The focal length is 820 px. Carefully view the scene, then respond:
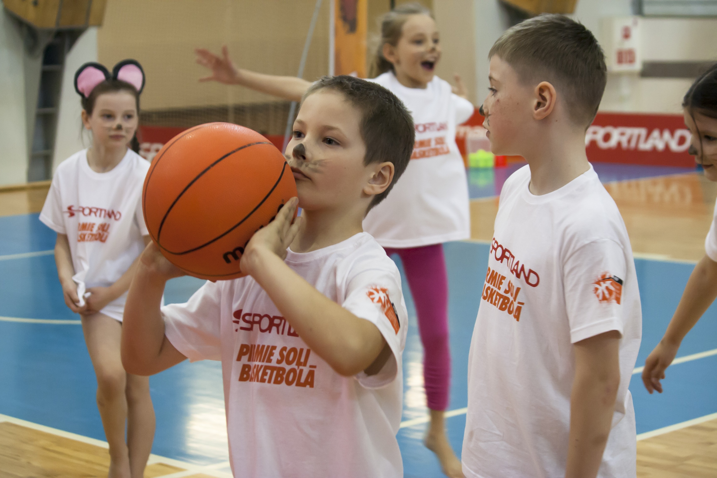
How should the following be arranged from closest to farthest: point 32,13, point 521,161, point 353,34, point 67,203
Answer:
point 67,203, point 353,34, point 32,13, point 521,161

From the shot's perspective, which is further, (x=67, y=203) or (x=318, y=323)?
(x=67, y=203)

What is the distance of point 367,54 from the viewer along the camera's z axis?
12641 millimetres

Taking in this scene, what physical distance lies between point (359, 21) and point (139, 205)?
12.8 feet

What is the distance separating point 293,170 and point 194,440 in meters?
2.20

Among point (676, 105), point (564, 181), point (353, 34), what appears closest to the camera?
point (564, 181)

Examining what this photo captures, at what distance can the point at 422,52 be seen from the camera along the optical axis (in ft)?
11.5

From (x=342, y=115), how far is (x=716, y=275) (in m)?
1.24

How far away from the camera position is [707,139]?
1.94m

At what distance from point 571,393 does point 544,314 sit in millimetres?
164

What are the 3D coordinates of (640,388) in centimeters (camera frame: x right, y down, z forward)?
(142, 75, 414)

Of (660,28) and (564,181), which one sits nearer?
(564,181)

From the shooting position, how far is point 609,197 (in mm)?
1711

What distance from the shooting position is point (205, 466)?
321 cm

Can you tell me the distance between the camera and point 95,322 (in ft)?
10.0

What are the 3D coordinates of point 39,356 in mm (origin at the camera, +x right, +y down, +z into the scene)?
(-1821, 668, 4699)

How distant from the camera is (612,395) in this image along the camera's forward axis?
1.57m

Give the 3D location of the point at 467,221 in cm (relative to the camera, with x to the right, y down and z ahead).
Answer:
(48, -8, 361)

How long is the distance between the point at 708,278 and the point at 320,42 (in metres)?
12.1

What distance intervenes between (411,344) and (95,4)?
893cm

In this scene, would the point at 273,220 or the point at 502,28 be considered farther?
the point at 502,28

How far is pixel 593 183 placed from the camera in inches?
66.7

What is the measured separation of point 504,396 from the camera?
1776 millimetres
